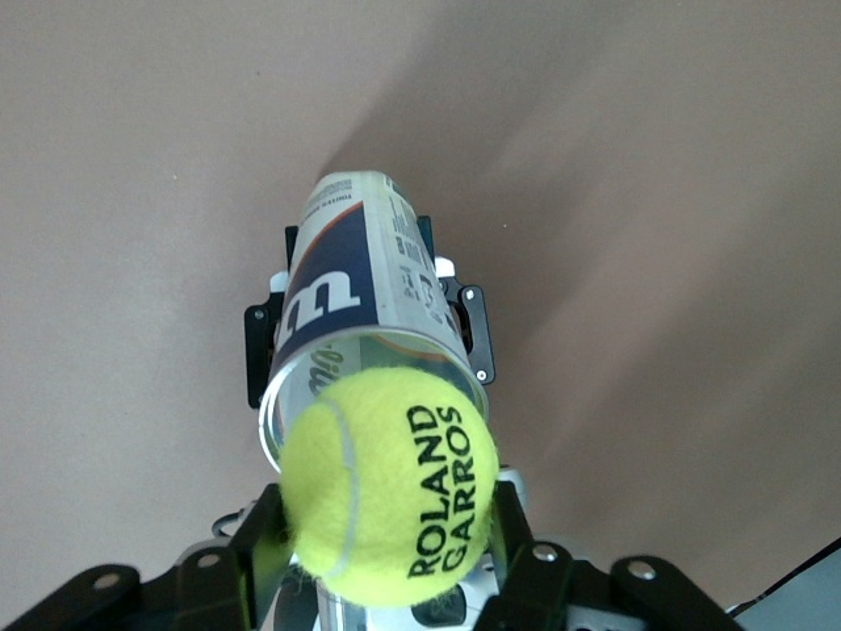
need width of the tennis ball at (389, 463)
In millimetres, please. 57 mm
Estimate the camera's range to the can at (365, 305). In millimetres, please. 166 mm
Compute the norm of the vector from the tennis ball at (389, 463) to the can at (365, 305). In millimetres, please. 59 mm
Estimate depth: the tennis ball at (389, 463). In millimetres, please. 123 mm
